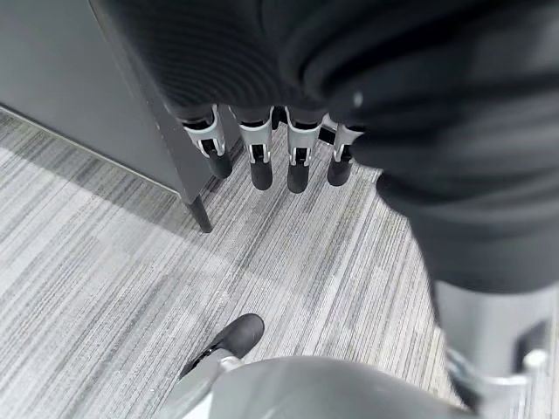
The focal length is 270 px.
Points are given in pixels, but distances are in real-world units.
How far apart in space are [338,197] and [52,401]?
2.445 ft

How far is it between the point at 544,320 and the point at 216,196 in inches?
27.15

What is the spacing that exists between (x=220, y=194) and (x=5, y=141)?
554 millimetres

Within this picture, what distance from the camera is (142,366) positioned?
1.754 feet

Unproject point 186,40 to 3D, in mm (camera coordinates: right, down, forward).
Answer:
(-20, -38, 56)

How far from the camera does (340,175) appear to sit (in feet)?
0.60

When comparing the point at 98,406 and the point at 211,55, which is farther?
the point at 98,406

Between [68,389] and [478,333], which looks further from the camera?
[68,389]

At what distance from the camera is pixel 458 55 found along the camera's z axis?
1.64 inches

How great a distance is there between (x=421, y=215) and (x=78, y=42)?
34.0cm

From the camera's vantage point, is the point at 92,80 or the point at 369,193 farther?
the point at 369,193

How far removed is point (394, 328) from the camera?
0.65 m

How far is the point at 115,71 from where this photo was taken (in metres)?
0.27

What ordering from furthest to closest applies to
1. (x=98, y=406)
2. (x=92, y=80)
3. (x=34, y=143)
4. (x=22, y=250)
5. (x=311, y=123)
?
1. (x=34, y=143)
2. (x=22, y=250)
3. (x=98, y=406)
4. (x=92, y=80)
5. (x=311, y=123)

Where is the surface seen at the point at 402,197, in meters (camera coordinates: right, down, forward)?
(0.027, -0.006, 0.063)

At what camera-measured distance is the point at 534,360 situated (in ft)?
0.27

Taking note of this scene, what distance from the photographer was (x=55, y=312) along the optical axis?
555 millimetres

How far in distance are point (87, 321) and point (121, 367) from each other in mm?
118

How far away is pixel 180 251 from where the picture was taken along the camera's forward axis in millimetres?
635

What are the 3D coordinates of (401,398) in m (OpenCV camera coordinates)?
(0.065, 0.098, 0.156)

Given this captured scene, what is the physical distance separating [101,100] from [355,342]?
2.061 ft

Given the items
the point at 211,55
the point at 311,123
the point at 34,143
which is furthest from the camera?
the point at 34,143

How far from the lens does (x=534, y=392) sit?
660mm
